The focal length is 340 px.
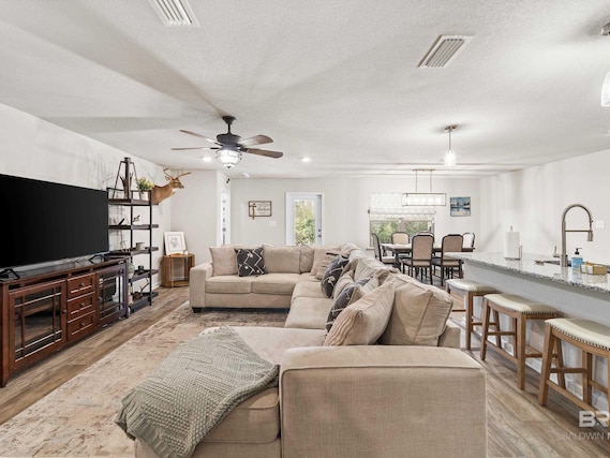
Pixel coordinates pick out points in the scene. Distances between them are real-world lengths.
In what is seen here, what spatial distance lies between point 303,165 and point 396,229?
11.2ft

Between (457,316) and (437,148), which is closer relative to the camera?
(457,316)

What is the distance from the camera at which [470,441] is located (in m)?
1.39

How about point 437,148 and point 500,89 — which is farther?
point 437,148

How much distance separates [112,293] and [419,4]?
4.22 meters

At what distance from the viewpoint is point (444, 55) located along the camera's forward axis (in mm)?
2254

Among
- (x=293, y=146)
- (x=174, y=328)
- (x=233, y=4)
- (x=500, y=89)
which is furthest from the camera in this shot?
(x=293, y=146)

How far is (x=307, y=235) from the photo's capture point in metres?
8.77

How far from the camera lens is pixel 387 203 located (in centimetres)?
868

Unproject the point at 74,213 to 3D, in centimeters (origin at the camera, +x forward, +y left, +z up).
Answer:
(362, 245, 16)

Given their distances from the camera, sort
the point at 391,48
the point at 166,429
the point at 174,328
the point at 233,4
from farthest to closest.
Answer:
the point at 174,328
the point at 391,48
the point at 233,4
the point at 166,429

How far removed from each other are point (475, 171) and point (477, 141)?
3060mm

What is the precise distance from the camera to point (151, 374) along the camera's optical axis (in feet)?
5.15

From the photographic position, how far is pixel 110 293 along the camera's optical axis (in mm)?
4085

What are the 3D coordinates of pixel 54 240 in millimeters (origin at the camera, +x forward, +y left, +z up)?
(3334, 2452, -115)

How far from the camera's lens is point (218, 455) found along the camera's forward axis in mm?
1403

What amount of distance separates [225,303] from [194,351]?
2.81 m

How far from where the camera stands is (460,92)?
297 cm

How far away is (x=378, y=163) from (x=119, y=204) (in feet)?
14.7

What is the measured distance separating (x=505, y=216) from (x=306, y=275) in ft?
18.7

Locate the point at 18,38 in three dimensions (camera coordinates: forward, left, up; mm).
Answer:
(2128, 1784, 1190)

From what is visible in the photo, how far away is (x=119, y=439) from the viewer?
1.93 metres

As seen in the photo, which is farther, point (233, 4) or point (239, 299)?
point (239, 299)
